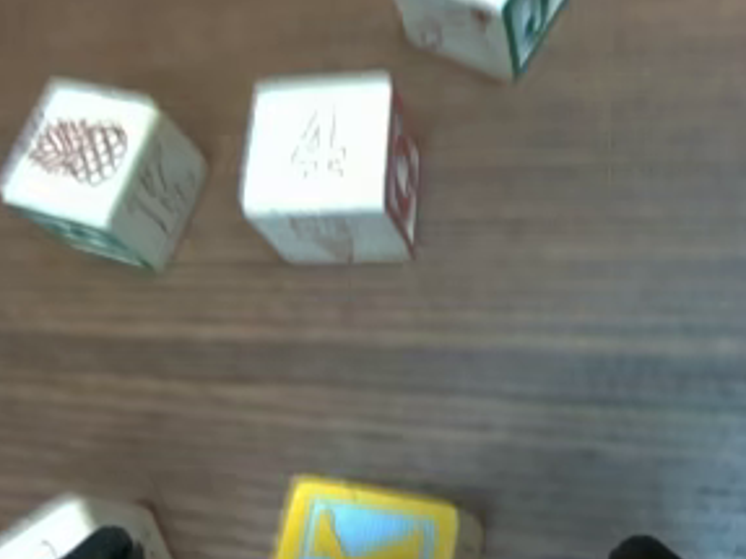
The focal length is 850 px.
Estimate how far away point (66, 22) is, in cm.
24.6
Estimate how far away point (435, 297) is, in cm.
18.8
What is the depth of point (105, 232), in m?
0.183
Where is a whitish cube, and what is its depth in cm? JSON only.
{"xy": [105, 170], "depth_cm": 18.4}
